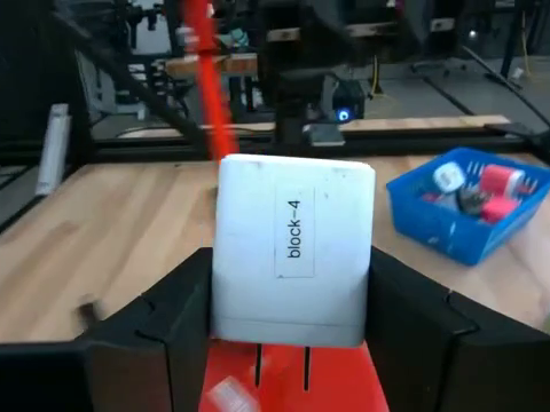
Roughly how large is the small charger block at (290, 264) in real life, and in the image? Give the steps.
True size: about 4.4 cm
Edge pixels: (285, 343), (298, 158)
Size in pixels = sqrt((298 - 285)^2 + (343 - 158)^2) = 185 px
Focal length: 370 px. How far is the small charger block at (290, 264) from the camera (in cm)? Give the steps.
Distance from the camera = focal length * true size / size in pixels = 370 * 4.4 / 185 = 8.8 cm
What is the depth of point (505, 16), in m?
3.71
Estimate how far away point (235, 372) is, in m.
0.25
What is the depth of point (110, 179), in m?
0.59
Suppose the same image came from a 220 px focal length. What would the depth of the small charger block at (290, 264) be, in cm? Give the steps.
Distance from the camera = focal length * true size / size in pixels = 220 * 4.4 / 185 = 5.2 cm
